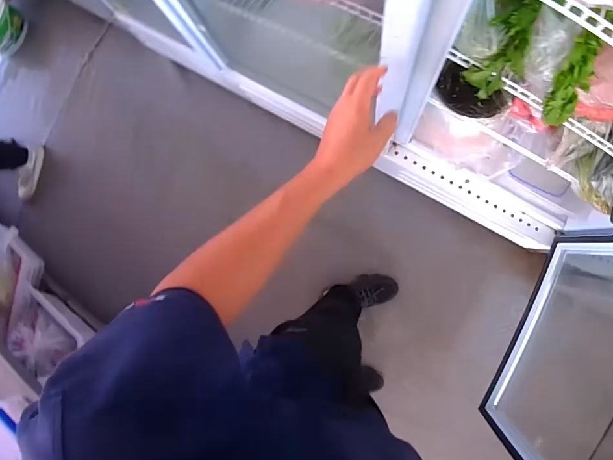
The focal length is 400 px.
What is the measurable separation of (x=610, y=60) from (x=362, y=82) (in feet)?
1.226

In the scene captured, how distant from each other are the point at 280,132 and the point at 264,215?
1.125 m

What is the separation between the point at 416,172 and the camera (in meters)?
1.111

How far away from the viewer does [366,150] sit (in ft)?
1.471

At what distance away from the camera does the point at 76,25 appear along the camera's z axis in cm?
169.7

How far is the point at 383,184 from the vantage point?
134.8cm

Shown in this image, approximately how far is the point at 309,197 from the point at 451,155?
57.1 centimetres

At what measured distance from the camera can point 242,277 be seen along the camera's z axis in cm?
39.6

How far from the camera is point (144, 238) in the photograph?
6.220 ft

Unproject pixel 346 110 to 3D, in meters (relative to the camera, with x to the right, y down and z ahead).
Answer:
(0.043, -0.137, 0.446)

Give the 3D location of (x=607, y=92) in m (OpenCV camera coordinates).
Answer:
(0.427, -0.199, 0.433)

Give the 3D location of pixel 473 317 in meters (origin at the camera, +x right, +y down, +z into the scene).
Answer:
(0.615, 0.345, 1.396)

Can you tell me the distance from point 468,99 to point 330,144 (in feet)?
1.440

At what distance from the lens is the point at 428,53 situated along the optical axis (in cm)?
50.7

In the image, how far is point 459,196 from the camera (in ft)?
3.641

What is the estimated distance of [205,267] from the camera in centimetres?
38.8

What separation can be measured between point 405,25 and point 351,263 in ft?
3.428

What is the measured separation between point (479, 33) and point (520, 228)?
2.545ft
